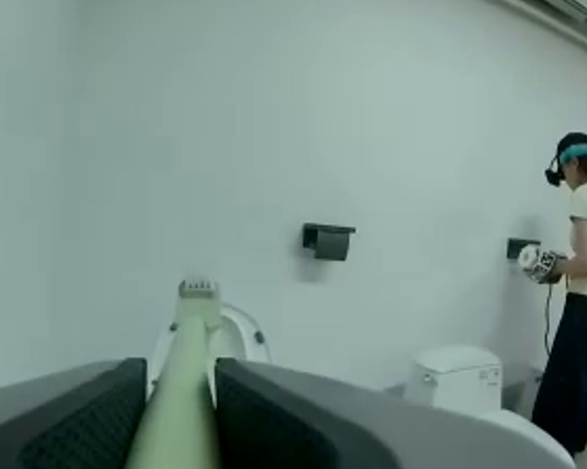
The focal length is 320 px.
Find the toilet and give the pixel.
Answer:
(224, 335)

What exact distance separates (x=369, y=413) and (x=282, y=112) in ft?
4.090

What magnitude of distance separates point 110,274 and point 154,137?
1.840ft

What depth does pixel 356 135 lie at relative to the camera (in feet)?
4.266

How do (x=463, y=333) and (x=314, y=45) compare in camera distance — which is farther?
(x=463, y=333)

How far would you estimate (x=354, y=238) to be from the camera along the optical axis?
1.313 meters

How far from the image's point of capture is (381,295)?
1356 mm

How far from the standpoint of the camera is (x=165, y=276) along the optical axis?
111.4 cm

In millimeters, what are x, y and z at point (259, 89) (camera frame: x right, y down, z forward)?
(-108, -569, 1181)

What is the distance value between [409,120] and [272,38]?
2.209ft

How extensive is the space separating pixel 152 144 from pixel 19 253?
0.629 m

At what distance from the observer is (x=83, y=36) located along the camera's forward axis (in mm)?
954

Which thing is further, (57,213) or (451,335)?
(451,335)

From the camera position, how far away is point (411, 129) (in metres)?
1.370

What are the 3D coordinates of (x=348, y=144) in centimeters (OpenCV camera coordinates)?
(22.9, -35.6, 129.1)

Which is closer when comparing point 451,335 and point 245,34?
point 245,34

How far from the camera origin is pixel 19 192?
0.725 metres

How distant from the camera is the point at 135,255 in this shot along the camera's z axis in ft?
3.543
